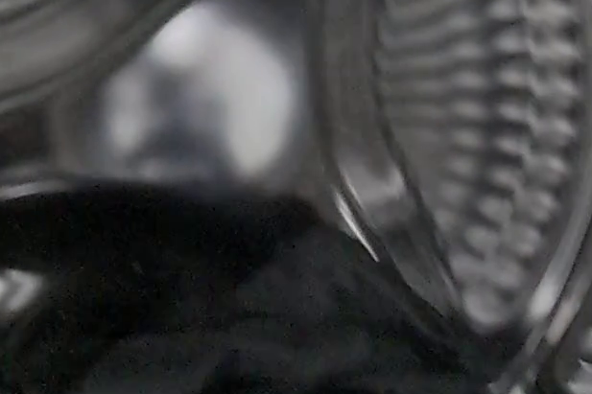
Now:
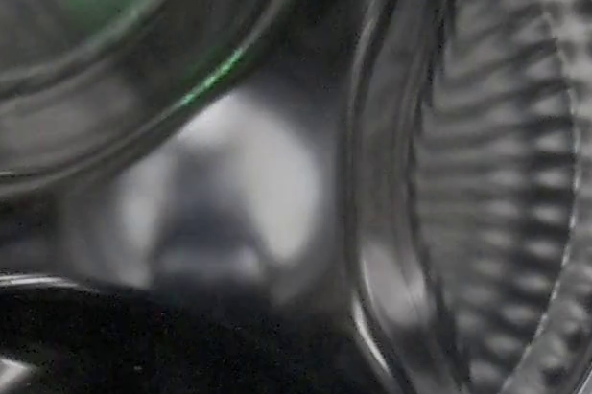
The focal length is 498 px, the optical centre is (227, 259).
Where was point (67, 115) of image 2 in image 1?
[41, 42]
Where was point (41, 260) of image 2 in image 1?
[34, 176]
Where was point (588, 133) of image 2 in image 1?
[543, 32]
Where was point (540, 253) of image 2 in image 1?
[506, 148]
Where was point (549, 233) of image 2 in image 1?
[513, 128]
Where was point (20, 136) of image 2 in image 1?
out of view
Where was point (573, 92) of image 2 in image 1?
out of view
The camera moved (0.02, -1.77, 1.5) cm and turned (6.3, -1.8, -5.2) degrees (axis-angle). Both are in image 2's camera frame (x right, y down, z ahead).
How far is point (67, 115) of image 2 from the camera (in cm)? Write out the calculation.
In image 1: (41, 42)
Lens distortion: too large to triangulate
Depth by eye ≈ 15.7 cm
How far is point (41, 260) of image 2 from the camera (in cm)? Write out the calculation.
In image 1: (34, 176)
Lens distortion: too large to triangulate
Depth by eye ≈ 16.1 cm
